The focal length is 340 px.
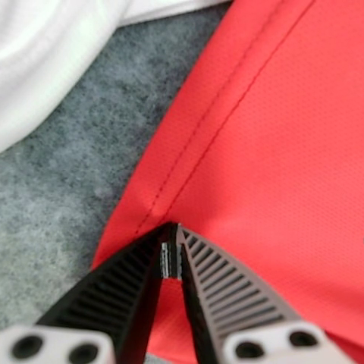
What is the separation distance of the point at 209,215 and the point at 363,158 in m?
0.06

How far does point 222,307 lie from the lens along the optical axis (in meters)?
0.08

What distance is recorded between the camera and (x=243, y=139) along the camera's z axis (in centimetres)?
11.9

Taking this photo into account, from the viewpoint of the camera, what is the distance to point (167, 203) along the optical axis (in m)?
0.13

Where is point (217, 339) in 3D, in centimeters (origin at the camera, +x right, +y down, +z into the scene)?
(0.8, 3.4, 7.5)

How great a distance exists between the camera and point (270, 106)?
115 mm

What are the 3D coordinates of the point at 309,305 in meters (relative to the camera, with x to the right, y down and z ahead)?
(0.052, 0.050, 0.141)

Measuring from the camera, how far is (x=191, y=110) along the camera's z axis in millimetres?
118

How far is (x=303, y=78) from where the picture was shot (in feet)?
0.37

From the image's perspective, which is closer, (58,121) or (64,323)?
(64,323)

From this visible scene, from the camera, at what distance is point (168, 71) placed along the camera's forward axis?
128 mm

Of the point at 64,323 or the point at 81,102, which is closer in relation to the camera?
the point at 64,323

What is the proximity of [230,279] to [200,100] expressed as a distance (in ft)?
0.19

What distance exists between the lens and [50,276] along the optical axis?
0.497 ft

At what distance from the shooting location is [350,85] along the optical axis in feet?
0.37

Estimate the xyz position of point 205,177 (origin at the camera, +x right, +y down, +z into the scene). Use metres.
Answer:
(0.009, -0.001, 0.124)

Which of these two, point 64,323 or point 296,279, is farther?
point 296,279

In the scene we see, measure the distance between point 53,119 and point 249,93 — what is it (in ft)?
0.24

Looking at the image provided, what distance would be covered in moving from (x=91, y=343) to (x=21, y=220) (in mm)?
87
